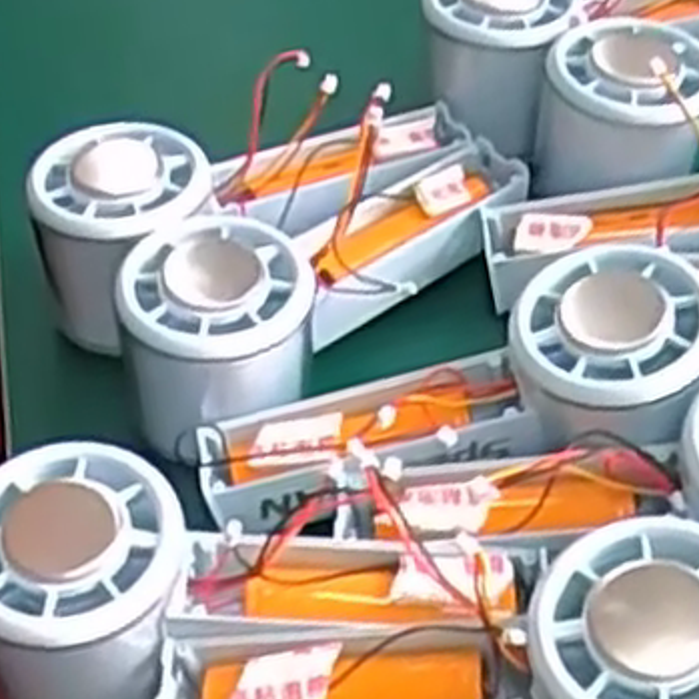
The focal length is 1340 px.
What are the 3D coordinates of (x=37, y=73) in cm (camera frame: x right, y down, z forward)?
(-16.3, -14.4, 69.6)

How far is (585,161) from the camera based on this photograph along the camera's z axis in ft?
1.450

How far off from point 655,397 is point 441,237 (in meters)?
0.109

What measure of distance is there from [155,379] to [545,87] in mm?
166

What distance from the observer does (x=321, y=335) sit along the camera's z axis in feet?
1.410

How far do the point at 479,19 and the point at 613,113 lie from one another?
6.3 cm

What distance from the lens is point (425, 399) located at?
0.380 meters

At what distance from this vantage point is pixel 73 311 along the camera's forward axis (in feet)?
1.423

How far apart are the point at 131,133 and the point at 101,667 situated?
0.579ft

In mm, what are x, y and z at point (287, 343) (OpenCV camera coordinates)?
(-18, -2, 383)

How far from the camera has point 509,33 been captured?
45.8 centimetres

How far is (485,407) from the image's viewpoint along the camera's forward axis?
1.259 ft

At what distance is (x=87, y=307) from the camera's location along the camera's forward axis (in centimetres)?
42.8

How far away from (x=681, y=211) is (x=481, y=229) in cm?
6.5

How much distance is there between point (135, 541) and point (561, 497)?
112 mm

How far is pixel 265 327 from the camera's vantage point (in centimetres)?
38.1

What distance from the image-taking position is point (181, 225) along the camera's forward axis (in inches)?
16.10

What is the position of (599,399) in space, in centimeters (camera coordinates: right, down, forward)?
(6.6, 1.3, 35.5)
